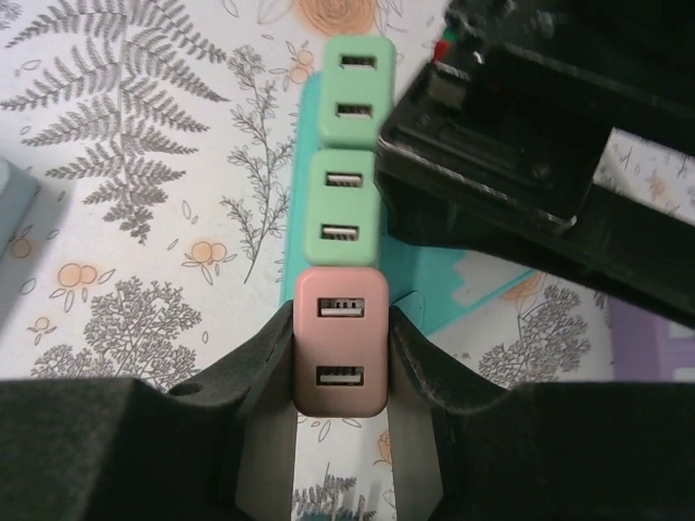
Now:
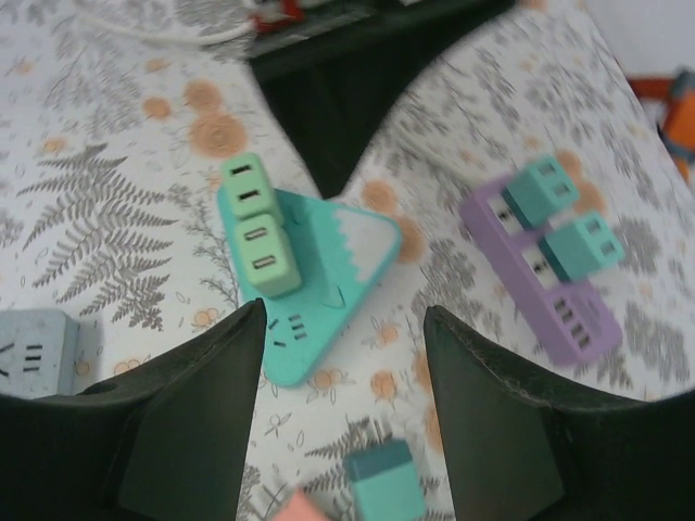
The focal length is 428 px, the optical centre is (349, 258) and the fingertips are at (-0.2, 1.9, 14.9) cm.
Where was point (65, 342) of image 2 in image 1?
[5, 203]
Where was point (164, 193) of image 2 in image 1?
[227, 53]
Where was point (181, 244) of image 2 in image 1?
[219, 137]
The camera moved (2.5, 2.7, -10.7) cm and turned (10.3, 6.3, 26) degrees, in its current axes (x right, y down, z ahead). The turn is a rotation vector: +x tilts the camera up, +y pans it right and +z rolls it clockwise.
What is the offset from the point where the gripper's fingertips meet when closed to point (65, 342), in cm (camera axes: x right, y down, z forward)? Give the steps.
In image 1: (5, 203)
Lens distortion: small
Without the rotation = (5, 203) rotated by (-10.3, -6.3, -26) degrees = (-60, 465)
Parallax in x = -60 - 65 = -125 px
Pixels from centre = -60 - 349 = -409 px
Depth = (focal length · move right - pixels from centre · move ahead) / parallax = (428 · 2.5 - (-409) · (-10.7)) / (-125) = (1070 - 4376.3) / (-125) = -3306.3 / (-125) = 26.5 cm
Right of the camera ≈ -17.8 cm
Down from the camera ≈ 5.2 cm
From the fingertips = (right, down, depth) - fingertips = (-17.8, 5.2, 26.5) - (-0.2, 1.9, 14.9) = (-17.6, 3.3, 11.6) cm
Between the fingers? no
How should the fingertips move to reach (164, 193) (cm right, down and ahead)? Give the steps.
In image 1: (227, 53)
Lens distortion: small
Without the rotation = (227, 53) rotated by (-10.3, -6.3, -26) degrees = (123, 213)
Parallax in x = 123 - 164 = -41 px
Pixels from centre = 123 - 349 = -226 px
Depth = (focal length · move right - pixels from centre · move ahead) / parallax = (428 · 2.5 - (-226) · (-10.7)) / (-41) = (1070 - 2418.2) / (-41) = -1348.2 / (-41) = 32.9 cm
Right of the camera = (x - centre x) · depth / focal length = (164 - 349) · 32.9 / 428 = -14.2 cm
Down from the camera = (y - centre y) · depth / focal length = (193 - 258) · 32.9 / 428 = -5.0 cm
From the fingertips = (right, down, depth) - fingertips = (-14.2, -5.0, 32.9) - (-0.2, 1.9, 14.9) = (-14.0, -6.9, 18.0) cm
Between the fingers? no
